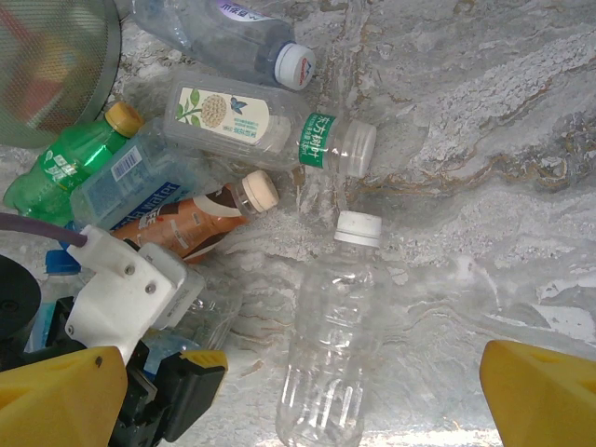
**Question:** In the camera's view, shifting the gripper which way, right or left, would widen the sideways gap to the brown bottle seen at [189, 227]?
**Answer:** Right.

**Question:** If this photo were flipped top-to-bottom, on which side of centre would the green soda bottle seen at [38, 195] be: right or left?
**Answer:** Left.

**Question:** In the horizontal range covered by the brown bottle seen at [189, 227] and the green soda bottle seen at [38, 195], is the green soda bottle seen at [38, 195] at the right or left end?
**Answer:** Left.

